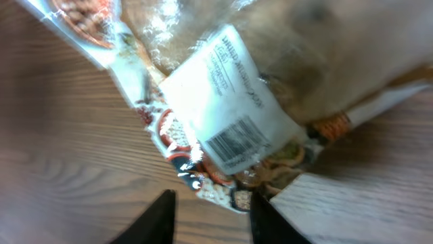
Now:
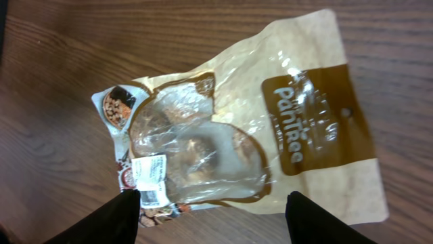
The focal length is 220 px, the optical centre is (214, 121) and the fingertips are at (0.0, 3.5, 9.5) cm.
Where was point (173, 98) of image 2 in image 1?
out of view
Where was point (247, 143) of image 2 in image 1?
out of view
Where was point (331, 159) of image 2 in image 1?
out of view
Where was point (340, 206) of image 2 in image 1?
out of view
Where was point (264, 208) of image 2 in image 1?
out of view
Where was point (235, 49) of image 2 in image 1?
out of view
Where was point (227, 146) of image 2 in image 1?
out of view
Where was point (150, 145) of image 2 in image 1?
[187, 21]
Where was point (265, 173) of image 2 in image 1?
out of view
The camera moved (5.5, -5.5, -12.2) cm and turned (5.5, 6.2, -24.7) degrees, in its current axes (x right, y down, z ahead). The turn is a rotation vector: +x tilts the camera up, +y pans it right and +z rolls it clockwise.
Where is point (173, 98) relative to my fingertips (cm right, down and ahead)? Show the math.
In image 1: out of view, so can't triangulate
Depth by eye ~ 19.3 cm
Right of the camera = (x - centre x) * depth / focal length = (173 - 214) * 19.3 / 220 = -3.6 cm
Down from the camera = (y - centre y) * depth / focal length = (98 - 121) * 19.3 / 220 = -2.0 cm
From the fingertips = (right, down, depth) - fingertips = (-3.6, -2.0, 19.3) - (0.0, 3.5, 9.5) = (-3.6, -5.5, 9.8) cm
If I closed now, would that point be between the fingertips? no
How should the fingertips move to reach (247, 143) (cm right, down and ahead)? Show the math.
In image 1: out of view, so can't triangulate
Depth by eye ~ 15.9 cm
Right of the camera = (x - centre x) * depth / focal length = (247 - 214) * 15.9 / 220 = 2.4 cm
Down from the camera = (y - centre y) * depth / focal length = (143 - 121) * 15.9 / 220 = 1.6 cm
From the fingertips = (right, down, depth) - fingertips = (2.4, 1.6, 15.9) - (0.0, 3.5, 9.5) = (2.4, -1.9, 6.4) cm
If I closed now, would that point be between the fingertips? no
